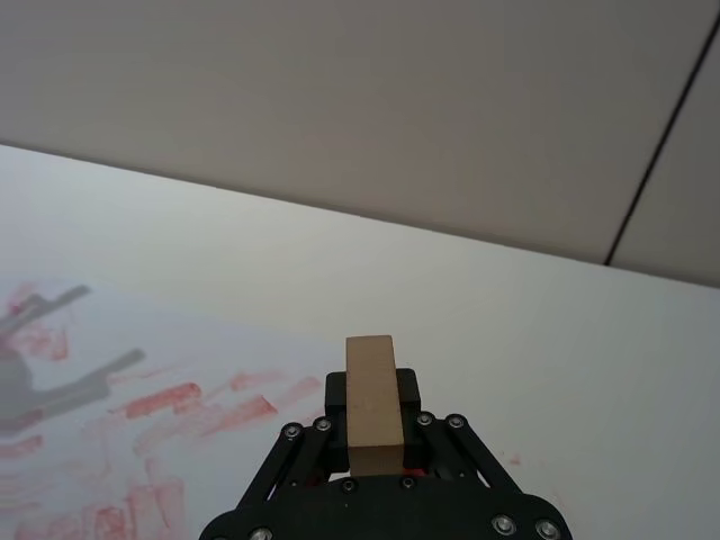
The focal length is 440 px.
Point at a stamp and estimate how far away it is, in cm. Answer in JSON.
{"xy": [371, 378], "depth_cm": 15.5}
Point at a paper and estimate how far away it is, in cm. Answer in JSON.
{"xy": [170, 360], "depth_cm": 29.4}
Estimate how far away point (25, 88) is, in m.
0.497
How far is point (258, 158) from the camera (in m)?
0.442
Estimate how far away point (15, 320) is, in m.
0.321
